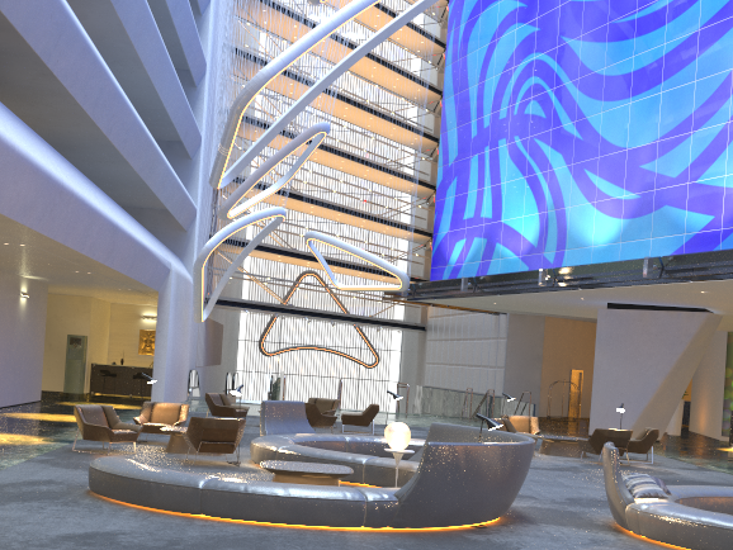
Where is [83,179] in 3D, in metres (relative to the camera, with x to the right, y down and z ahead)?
(-5.24, -1.77, 20.69)

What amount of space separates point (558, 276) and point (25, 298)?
14472mm

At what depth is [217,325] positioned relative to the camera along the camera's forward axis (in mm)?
53287

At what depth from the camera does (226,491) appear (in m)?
11.6

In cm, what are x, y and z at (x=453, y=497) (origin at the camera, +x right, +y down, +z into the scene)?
(94, 241, 1212)

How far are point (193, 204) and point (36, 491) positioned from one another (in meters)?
25.9

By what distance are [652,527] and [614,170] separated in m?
20.7

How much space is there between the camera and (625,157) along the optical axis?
31.5m

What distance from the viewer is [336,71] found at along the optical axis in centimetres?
2948

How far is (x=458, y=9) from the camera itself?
42.9 meters

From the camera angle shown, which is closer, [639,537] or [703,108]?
[639,537]

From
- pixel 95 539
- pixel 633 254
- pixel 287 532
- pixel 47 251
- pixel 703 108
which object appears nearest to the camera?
pixel 95 539

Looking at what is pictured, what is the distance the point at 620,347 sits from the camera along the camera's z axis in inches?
1362

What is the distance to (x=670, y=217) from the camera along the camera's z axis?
2933 cm

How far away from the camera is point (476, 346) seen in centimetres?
5187

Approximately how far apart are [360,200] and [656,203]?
26834 millimetres

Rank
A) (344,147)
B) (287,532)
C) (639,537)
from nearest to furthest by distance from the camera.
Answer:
1. (287,532)
2. (639,537)
3. (344,147)

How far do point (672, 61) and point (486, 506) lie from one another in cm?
2024

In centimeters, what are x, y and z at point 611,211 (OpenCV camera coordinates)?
(678, -174, 3187)

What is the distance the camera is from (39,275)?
28.7m

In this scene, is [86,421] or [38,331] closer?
[86,421]

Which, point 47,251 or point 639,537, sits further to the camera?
point 47,251

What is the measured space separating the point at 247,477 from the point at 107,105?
29.2 ft
